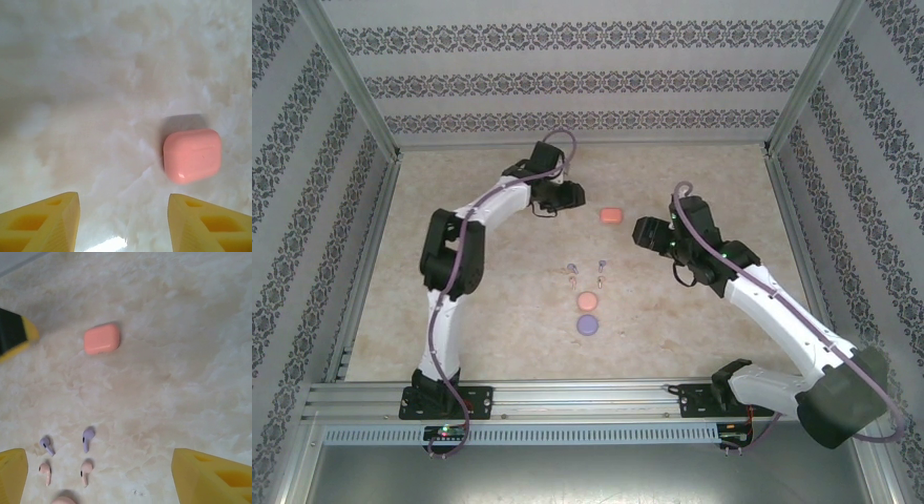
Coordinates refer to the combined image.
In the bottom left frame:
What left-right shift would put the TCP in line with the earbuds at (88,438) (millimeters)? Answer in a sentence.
Measured left/right from the fingertips, the earbuds at (88,438) sits 15 millimeters left.
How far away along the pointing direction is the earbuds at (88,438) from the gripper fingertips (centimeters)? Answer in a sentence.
The earbuds at (88,438) lies ahead of the gripper tips, along the gripper axis, by 16.3 centimeters.
